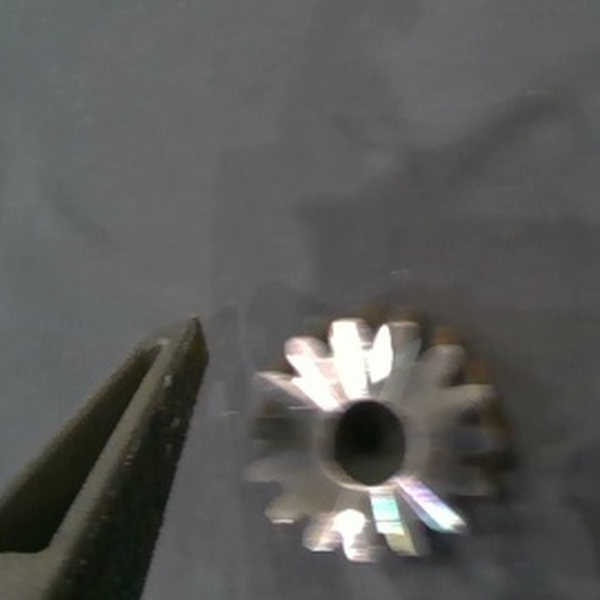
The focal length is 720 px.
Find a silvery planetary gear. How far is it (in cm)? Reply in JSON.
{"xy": [372, 434], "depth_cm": 12.4}
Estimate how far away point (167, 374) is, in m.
0.106
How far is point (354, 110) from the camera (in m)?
0.133
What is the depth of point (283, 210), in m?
0.137
